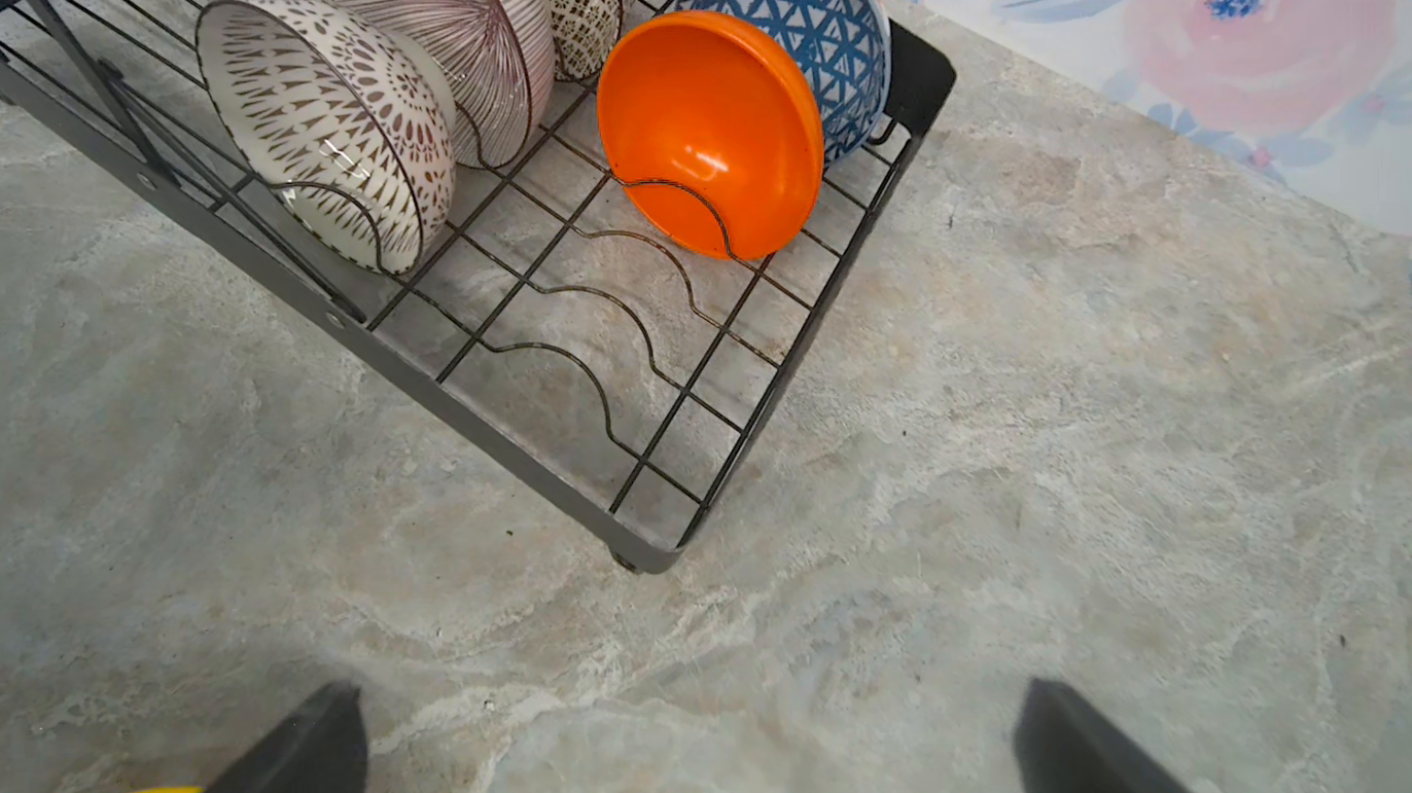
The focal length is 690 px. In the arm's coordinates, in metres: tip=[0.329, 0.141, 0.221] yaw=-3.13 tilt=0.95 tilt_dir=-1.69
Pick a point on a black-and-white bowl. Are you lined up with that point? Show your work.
Black-and-white bowl: at (336, 123)
Going straight down, the gripper lands at: (591, 710)
Error right in the image ≈ -0.135 m
Error up in the image ≈ 0.230 m
Image right, in the arm's axes = (cos(yaw), sin(yaw)) = (cos(-3.13), sin(-3.13)) = (-1.000, -0.012)
Image up, in the arm's axes = (-sin(yaw), cos(yaw)) = (0.012, -1.000)
Move = error right × image right + error up × image up = -0.135 × (-1.000, -0.012) + 0.230 × (0.012, -1.000) = (0.138, -0.228) m
Goal = tip + move = (0.329, 0.141) + (0.138, -0.228) = (0.467, -0.087) m
Length of the move = √(0.138² + (-0.228)²) = 0.267 m
Lined up (within 0.02 m)? 0.267 ≥ 0.02, so no
